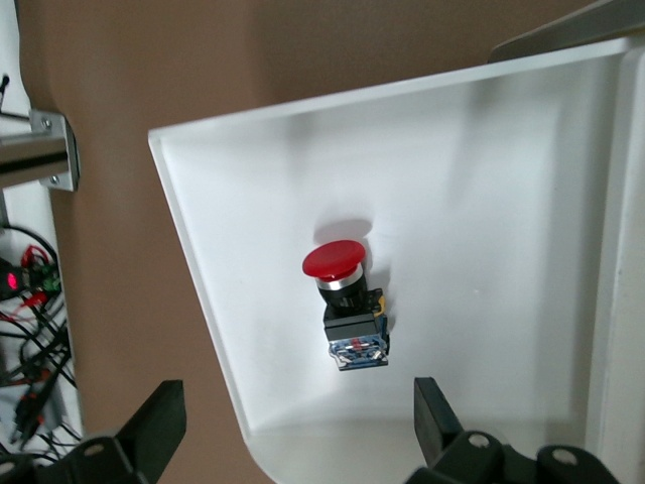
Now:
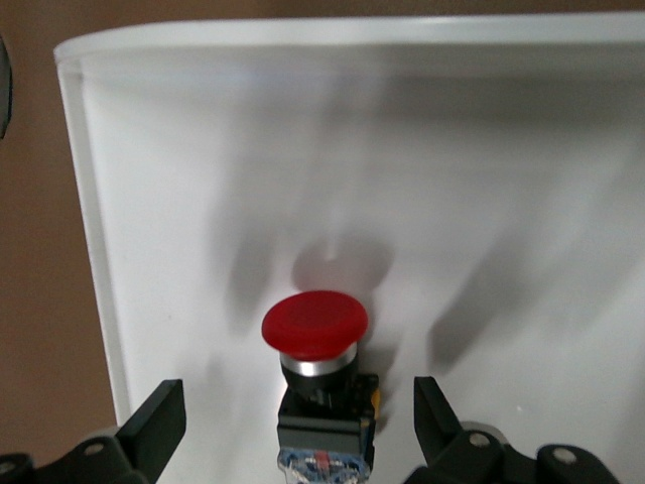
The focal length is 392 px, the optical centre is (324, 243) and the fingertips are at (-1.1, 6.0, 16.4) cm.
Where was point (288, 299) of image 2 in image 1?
[315, 250]
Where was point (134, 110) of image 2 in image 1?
[196, 154]
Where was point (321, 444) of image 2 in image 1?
[353, 333]
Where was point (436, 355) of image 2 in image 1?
[415, 268]
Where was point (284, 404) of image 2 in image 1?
[326, 315]
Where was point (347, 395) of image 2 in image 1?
[362, 299]
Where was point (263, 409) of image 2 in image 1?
[314, 328]
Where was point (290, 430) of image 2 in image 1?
[332, 328]
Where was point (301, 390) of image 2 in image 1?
[334, 300]
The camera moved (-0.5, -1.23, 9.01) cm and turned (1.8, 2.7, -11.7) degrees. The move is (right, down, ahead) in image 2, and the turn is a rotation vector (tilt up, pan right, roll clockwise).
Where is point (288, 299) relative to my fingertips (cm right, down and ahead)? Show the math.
Same point in image 1: (315, 250)
Lens distortion: small
Corrected for the turn = (315, 250) rotated by (-1.8, -2.7, 11.7) degrees = (294, 258)
Shift in y = 258 − 299 = -41 px
Pixels from centre = 258 − 243 = 15 px
Depth = (focal length × move down − pixels from centre × move ahead) ÷ shift = (392 × (-1.23) − 15 × 9.01) ÷ (-41) = (-482.16 − 135.15) ÷ (-41) = -617.31 ÷ (-41) = 15.1 cm
Right of the camera = (x − centre x) × depth ÷ focal length = (288 − 324) × 15.1 ÷ 392 = -1.4 cm
Down from the camera = (y − centre y) × depth ÷ focal length = (299 − 243) × 15.1 ÷ 392 = 2.2 cm
Offset = (right, down, depth) − fingertips = (-1.4, 2.2, 15.1) − (-1.1, 6.0, 16.4) = (-0.3, -3.8, -1.3) cm
Between the fingers? no
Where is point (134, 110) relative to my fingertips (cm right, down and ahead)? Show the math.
Same point in image 1: (196, 154)
Lens distortion: small
Corrected for the turn = (196, 154) rotated by (-1.8, -2.7, 11.7) degrees = (196, 139)
Shift in x = 196 − 134 = 62 px
Pixels from centre = 196 − 324 = -128 px
Depth = (focal length × move right − pixels from centre × move ahead) ÷ shift = (392 × (-0.5) − (-128) × 9.01) ÷ 62 = (-196 − (-1153.28)) ÷ 62 = 957.28 ÷ 62 = 15.4 cm
Right of the camera ≈ -7.6 cm
Down from the camera ≈ -5.3 cm
Offset = (right, down, depth) − fingertips = (-7.6, -5.3, 15.4) − (-1.1, 6.0, 16.4) = (-6.5, -11.3, -1.0) cm
Between the fingers? no
